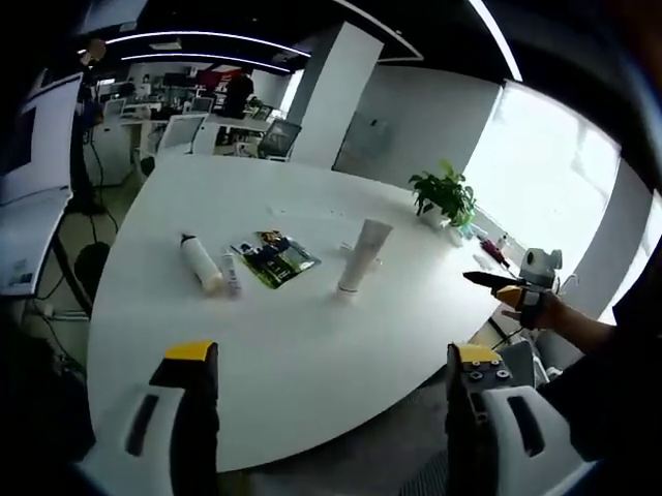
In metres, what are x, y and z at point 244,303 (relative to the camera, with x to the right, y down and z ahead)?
(-0.160, 0.098, 0.354)

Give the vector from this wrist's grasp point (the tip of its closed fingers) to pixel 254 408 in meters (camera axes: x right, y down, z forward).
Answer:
(-0.104, 0.163, 0.092)

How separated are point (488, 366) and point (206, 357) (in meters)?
0.129

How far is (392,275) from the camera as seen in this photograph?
1.943ft

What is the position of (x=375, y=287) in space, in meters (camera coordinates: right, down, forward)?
(0.100, 0.097, 0.523)

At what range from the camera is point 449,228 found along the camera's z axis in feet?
3.611

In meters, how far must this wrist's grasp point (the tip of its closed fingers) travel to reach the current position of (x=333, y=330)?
0.273

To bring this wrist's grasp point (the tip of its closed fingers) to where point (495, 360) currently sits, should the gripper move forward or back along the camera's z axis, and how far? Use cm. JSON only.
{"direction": "back", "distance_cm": 5.7}

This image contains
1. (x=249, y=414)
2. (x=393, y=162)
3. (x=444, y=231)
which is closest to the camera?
(x=249, y=414)

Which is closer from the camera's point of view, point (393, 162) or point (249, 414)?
point (249, 414)

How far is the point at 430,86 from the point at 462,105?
0.659m

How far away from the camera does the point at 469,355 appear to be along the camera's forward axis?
0.077m

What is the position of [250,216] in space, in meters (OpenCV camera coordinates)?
(-0.240, -0.090, 0.586)

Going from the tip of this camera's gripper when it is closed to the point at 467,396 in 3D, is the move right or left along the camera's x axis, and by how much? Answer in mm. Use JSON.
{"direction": "right", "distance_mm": 50}

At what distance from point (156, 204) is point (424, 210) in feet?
3.888

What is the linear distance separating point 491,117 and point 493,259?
6.471 ft

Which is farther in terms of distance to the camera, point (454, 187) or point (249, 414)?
point (454, 187)

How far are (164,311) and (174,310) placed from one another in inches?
0.70

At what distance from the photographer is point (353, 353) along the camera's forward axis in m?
0.348

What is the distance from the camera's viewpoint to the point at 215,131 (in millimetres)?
1838

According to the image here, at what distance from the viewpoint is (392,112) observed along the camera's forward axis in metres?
2.947

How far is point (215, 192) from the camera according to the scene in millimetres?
626

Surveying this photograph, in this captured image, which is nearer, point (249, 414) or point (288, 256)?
point (249, 414)

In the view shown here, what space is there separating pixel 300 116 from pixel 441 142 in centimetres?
192.1

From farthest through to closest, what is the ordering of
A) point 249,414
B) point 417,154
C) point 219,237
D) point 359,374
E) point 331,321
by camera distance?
1. point 417,154
2. point 219,237
3. point 331,321
4. point 359,374
5. point 249,414

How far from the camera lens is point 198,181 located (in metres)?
0.649

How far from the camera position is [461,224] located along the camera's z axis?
1082 mm
